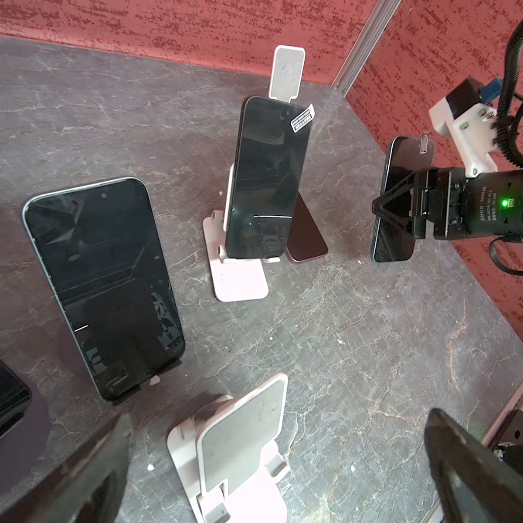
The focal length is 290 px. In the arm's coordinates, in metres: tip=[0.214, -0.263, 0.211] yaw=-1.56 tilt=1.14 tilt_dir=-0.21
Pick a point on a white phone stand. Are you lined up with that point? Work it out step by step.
White phone stand: pixel (231, 467)
Where the gripper would land, going straight down: (209, 451)
Error right in the image ~ 0.023 m
Error up in the image ~ -0.006 m
Image right, in the arm's axes = (cos(yaw), sin(yaw)) = (cos(-1.56), sin(-1.56)) = (0.011, -1.000)
Image up, in the arm's axes = (-sin(yaw), cos(yaw)) = (1.000, 0.011)
Move = error right * image right + error up * image up = 0.023 * (0.011, -1.000) + (-0.006) * (1.000, 0.011) = (-0.006, -0.023) m
Target = tip + move = (0.214, -0.263) + (-0.006, -0.023) = (0.208, -0.286) m
Distance to move = sqrt((-0.006)**2 + (-0.023)**2) = 0.024 m
Lined up (within 0.02 m)? 0.024 >= 0.02, so no
